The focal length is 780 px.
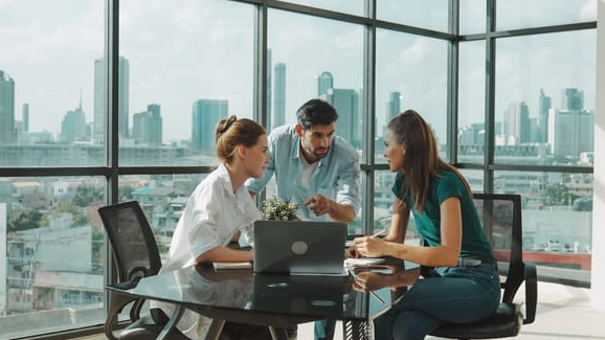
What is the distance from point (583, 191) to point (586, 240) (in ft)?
1.28

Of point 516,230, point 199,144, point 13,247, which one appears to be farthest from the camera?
point 199,144

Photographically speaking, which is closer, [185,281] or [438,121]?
[185,281]

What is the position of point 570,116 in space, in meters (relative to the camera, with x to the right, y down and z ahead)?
(2.21, -0.44, 6.41)

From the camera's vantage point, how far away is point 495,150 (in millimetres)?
6917

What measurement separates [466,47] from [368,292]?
5048 millimetres

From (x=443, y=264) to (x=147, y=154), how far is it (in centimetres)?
243

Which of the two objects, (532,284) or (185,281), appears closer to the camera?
(185,281)

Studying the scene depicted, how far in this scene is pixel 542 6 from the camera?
6.51 m

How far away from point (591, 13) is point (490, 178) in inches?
64.2

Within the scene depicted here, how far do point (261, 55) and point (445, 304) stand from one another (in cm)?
280

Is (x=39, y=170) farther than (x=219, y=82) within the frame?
No

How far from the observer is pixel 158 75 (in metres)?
4.79

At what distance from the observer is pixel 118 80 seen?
4567mm

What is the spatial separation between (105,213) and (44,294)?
1.49 m

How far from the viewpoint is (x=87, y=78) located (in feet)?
14.7

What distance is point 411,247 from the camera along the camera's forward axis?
9.38ft

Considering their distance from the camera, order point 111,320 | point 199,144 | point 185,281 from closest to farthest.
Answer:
1. point 185,281
2. point 111,320
3. point 199,144

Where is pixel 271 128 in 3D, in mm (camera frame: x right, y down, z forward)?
(-213, -289, 5382)

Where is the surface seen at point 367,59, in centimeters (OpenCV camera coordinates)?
(51, -87, 613)

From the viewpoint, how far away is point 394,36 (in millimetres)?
6446

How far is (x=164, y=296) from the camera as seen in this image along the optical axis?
2296 millimetres

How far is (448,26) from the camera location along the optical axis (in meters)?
7.00
